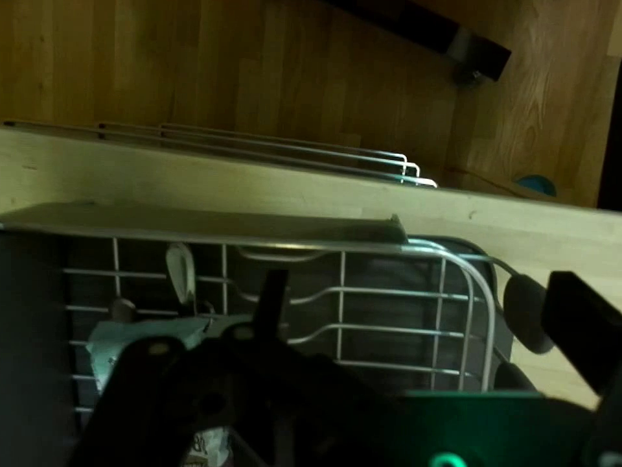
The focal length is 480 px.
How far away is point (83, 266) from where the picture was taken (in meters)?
0.379

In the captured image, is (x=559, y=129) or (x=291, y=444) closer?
(x=291, y=444)

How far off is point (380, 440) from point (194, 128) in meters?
1.330

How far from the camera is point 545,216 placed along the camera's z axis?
375mm

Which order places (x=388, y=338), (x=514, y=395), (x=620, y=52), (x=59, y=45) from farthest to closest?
(x=59, y=45) → (x=620, y=52) → (x=388, y=338) → (x=514, y=395)

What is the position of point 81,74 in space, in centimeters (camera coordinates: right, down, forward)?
(-63.8, -44.1, 134.5)

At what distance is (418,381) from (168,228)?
0.716ft

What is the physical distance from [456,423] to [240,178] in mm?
332

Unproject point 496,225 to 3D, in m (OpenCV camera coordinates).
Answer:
(0.151, -0.007, 0.381)

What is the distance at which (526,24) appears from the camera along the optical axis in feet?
3.867

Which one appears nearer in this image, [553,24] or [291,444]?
[291,444]

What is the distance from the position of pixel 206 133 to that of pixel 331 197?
1.009 m

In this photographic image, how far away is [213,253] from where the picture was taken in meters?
0.368

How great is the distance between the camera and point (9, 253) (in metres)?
0.312

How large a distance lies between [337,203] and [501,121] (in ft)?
3.314

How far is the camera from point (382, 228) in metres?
0.333

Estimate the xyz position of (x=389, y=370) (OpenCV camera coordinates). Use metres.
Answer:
(0.061, 0.106, 0.367)

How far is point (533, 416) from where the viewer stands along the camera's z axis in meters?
0.089

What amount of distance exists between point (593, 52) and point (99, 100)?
131.7 centimetres

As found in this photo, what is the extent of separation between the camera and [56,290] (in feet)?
1.218

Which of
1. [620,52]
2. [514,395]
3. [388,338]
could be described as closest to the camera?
[514,395]

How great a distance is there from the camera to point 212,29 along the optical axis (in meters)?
1.276

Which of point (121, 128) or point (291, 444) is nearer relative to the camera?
point (291, 444)
